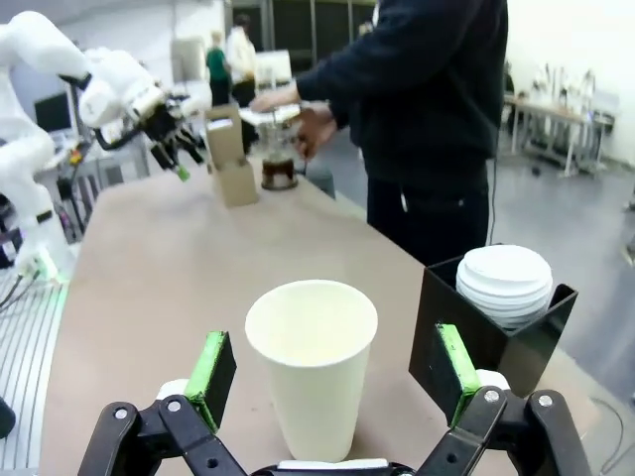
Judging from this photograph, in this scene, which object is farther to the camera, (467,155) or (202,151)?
(202,151)

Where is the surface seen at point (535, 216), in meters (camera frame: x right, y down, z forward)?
(1.927, -0.260, 2.798)

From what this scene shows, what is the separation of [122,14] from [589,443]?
747.7cm

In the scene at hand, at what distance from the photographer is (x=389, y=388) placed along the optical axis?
1.219 ft

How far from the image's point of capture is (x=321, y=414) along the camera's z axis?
0.234 metres

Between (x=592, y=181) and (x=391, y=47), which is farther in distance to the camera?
(x=592, y=181)

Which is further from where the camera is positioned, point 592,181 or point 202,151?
point 592,181

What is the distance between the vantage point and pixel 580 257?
2.179m

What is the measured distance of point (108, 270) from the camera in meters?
0.615

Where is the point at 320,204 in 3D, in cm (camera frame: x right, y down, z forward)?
(0.8, -9.3, 81.6)

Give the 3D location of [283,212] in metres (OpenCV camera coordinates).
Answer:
(-0.075, -0.073, 0.790)

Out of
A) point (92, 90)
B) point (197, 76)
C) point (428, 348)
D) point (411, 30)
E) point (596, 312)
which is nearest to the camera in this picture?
point (428, 348)

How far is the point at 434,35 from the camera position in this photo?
1.647 ft

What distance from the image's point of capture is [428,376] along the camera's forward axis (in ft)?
1.165

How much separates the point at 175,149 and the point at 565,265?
2.499 meters

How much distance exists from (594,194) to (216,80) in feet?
16.685

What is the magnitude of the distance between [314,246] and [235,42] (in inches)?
168.72

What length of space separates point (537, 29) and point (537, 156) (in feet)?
9.367

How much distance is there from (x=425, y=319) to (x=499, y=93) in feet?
1.733

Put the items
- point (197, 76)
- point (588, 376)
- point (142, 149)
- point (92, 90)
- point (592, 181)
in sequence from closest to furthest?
point (92, 90)
point (588, 376)
point (142, 149)
point (592, 181)
point (197, 76)

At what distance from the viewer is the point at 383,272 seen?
0.572 meters

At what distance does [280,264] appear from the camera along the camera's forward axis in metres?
0.610

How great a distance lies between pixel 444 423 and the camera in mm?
321
